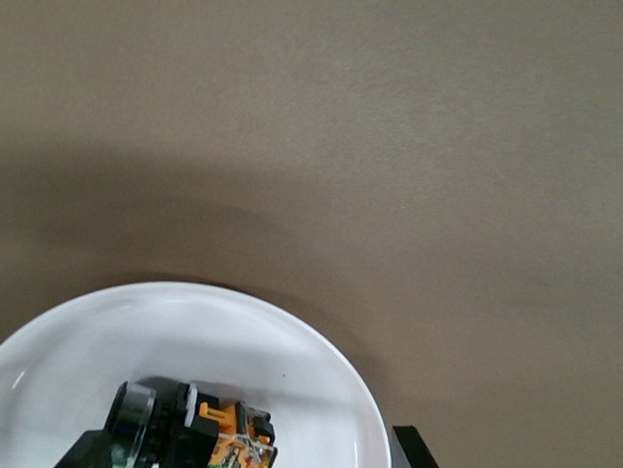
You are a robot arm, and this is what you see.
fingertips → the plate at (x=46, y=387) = 9.7 cm
